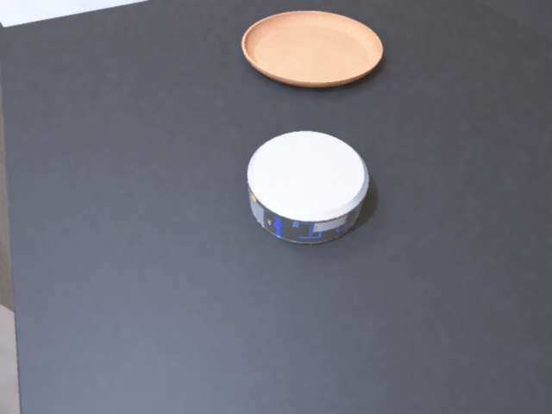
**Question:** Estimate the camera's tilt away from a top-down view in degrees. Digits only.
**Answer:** 38

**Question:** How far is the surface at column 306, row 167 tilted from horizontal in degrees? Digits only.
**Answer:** 0

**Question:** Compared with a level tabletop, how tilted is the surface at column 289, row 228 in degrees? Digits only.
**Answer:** 90

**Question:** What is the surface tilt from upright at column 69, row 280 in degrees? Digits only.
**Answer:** 90

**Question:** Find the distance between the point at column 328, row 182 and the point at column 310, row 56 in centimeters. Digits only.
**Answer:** 22

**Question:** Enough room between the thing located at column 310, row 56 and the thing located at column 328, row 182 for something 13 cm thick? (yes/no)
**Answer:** no

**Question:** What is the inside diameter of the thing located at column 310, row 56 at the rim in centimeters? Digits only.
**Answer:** 15

